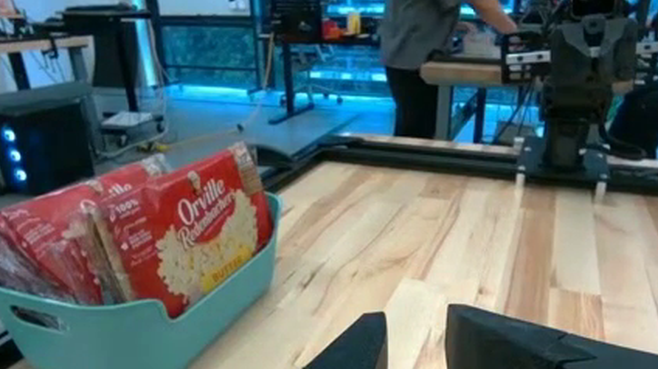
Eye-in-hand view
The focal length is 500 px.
- Is the basket at column 118, row 349 less than 40 cm away from the gripper tips or not?
= yes
